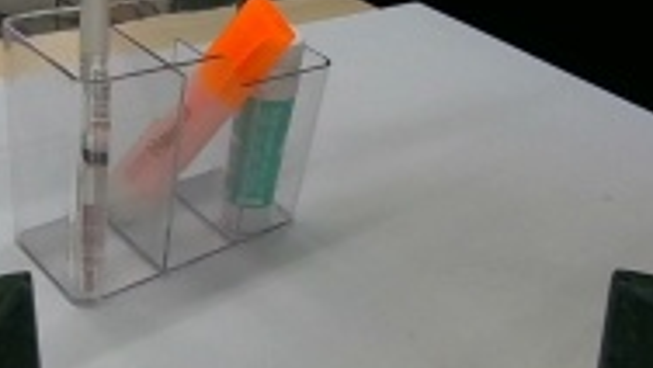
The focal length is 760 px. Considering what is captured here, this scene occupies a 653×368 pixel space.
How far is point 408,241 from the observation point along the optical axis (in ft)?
1.293

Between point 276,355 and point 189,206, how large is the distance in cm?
7.2

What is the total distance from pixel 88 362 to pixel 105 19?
0.134 m

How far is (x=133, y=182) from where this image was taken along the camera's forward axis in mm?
283

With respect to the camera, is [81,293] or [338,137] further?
[338,137]

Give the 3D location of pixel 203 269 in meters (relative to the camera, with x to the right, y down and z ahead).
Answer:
(-0.057, 0.039, 0.340)

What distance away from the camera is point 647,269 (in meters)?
0.415

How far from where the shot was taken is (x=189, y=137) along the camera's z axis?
0.963 ft

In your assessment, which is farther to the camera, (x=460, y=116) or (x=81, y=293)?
(x=460, y=116)

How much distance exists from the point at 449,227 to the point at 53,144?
22.0 centimetres

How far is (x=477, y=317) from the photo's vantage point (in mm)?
352

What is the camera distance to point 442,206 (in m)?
0.430

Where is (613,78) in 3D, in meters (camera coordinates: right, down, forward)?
(0.394, -0.144, 1.103)

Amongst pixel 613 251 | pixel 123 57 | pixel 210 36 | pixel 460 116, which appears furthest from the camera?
pixel 460 116

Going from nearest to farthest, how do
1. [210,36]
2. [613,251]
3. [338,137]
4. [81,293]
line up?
[81,293] → [210,36] → [613,251] → [338,137]

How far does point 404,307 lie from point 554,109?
286mm

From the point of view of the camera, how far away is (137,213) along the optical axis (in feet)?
0.963

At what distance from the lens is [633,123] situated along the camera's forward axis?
1.912ft

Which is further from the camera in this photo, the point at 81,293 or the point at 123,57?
the point at 123,57

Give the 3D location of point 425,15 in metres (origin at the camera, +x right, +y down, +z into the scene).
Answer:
(0.087, -0.151, 0.713)

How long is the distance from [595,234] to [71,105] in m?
0.304

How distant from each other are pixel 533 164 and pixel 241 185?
23.3 cm

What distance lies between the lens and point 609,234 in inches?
17.33
